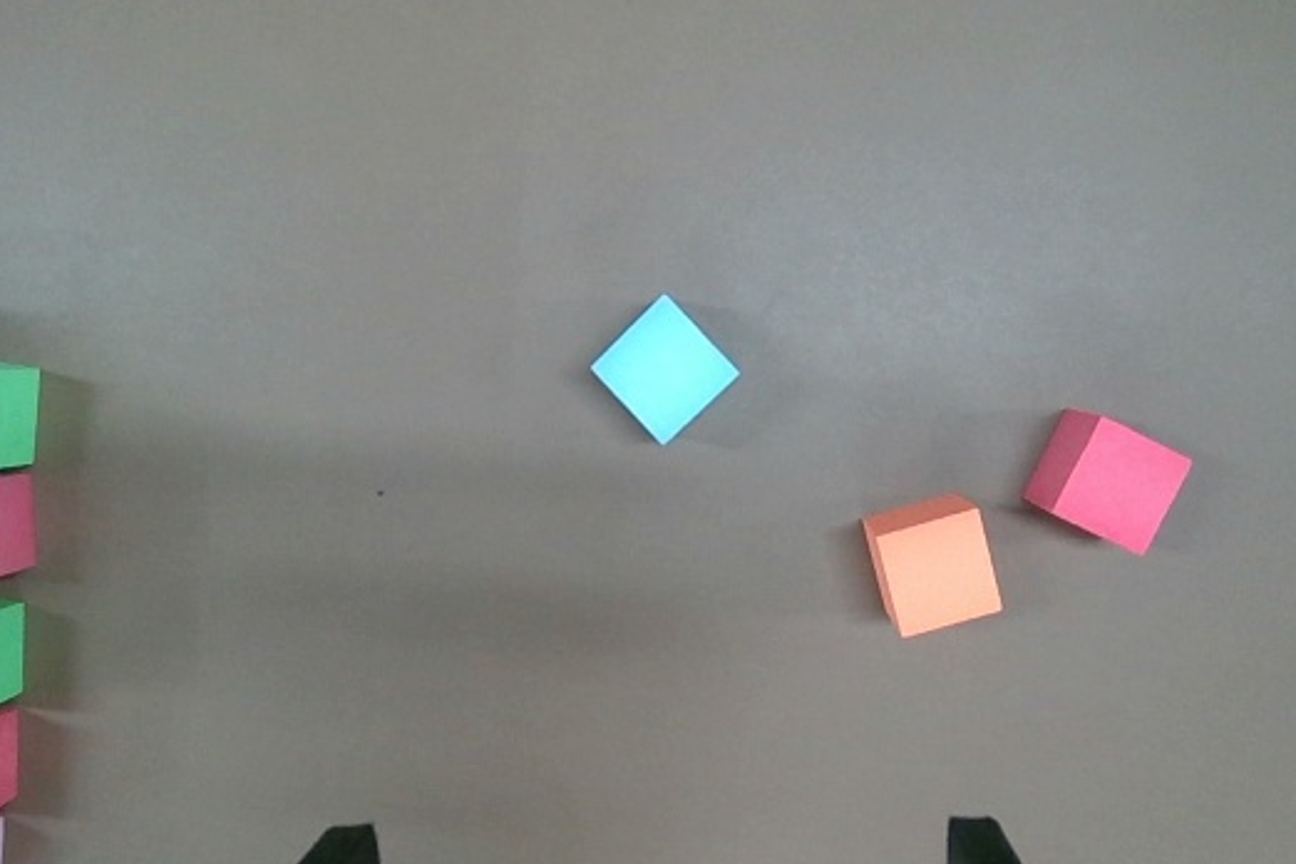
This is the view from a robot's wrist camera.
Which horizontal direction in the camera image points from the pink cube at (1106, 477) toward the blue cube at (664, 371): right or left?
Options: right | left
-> left
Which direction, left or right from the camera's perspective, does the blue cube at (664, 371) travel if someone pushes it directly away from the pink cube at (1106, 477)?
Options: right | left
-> left
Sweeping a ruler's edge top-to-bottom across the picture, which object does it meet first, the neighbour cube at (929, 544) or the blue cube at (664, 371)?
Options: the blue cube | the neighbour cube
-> the blue cube
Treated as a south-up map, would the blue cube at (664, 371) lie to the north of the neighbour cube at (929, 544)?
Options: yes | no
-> no
